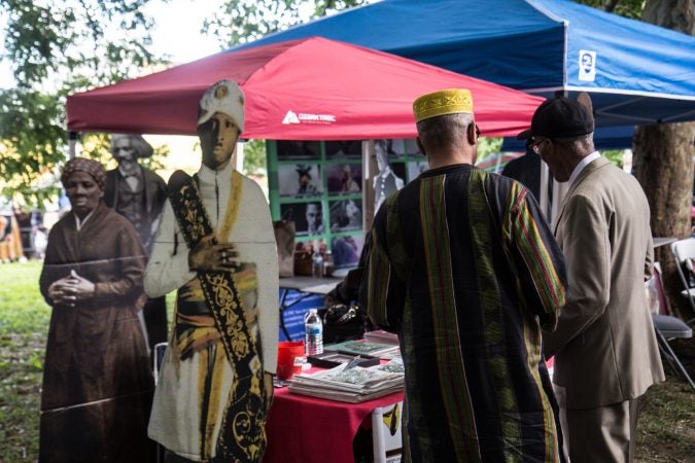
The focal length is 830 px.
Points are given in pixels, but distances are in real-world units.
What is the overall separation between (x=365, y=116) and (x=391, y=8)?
3113 mm

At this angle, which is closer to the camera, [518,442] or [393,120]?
[518,442]

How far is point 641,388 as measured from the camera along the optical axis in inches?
114

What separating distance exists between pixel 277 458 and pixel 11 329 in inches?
302

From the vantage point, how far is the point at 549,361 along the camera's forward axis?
3.43 metres

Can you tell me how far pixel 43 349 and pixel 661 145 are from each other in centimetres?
647

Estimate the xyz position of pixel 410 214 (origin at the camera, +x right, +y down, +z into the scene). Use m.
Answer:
(0.17, -0.05, 2.25)

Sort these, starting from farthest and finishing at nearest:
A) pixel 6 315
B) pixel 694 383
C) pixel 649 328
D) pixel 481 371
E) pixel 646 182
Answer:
pixel 6 315 > pixel 646 182 > pixel 694 383 > pixel 649 328 > pixel 481 371

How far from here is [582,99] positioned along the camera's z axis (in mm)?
4750

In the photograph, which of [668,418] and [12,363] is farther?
[12,363]

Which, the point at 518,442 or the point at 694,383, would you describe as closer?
the point at 518,442

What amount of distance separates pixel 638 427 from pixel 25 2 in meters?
5.37

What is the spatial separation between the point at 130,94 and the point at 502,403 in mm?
2237

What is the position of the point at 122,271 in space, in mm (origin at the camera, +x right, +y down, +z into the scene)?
(-1058, 186, 3887)

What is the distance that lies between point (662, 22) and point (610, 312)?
18.4 feet

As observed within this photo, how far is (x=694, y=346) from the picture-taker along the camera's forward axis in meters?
7.14

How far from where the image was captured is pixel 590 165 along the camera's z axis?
114 inches

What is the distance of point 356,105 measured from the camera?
11.9ft

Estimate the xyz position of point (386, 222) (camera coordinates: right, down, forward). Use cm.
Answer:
(11, -2, 230)

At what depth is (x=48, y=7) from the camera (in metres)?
6.70

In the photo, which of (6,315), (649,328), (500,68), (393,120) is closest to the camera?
(649,328)

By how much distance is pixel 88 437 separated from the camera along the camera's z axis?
3947 millimetres

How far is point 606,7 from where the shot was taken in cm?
1001
